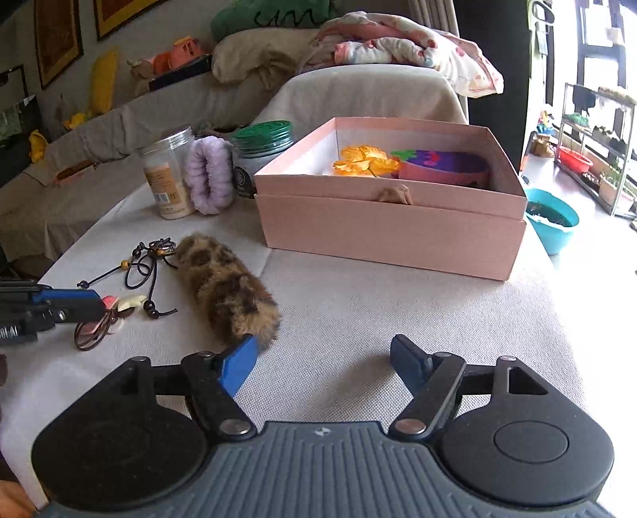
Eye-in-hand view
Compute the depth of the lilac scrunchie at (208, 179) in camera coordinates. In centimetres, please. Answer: 30.1 centimetres
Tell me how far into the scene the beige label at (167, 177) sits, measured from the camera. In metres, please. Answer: 0.293 metres
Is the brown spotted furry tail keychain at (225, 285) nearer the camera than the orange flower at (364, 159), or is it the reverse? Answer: the brown spotted furry tail keychain
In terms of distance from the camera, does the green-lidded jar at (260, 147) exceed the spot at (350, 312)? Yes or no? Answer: yes
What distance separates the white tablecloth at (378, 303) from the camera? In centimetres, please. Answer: 19.1 centimetres
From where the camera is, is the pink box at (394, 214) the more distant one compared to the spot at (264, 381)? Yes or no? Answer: yes
